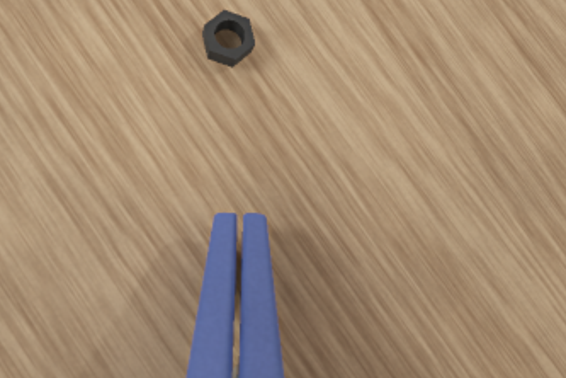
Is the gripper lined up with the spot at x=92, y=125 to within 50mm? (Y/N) Y
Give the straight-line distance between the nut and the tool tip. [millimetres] 43
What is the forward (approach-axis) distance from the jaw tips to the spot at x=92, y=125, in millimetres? 18
